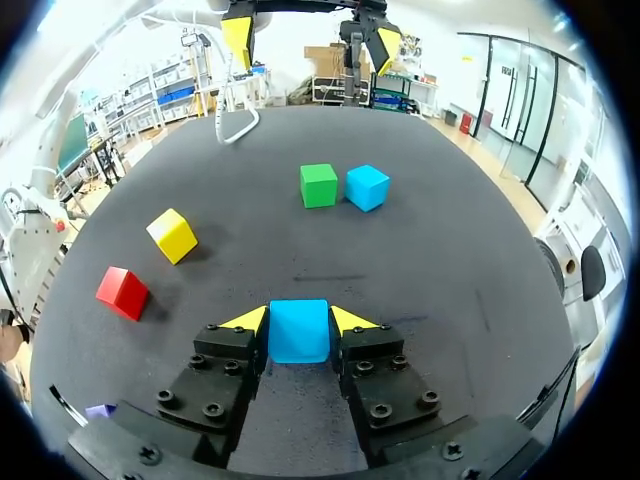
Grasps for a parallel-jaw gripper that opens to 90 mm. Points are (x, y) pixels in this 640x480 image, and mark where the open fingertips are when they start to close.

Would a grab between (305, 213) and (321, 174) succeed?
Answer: Yes

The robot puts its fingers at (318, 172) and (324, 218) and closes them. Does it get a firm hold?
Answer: Yes

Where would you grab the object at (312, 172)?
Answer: [[300, 179], [310, 210]]

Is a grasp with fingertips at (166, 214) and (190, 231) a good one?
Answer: No

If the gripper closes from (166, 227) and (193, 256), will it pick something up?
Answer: Yes

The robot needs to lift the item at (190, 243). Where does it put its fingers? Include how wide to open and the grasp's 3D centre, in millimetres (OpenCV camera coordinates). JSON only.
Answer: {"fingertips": [[152, 239], [205, 248]], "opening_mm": 66, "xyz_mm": [-114, 10, 160]}

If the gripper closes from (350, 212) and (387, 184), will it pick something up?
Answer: Yes

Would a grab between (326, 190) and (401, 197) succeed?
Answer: No

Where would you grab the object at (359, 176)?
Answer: [[342, 180], [390, 209]]

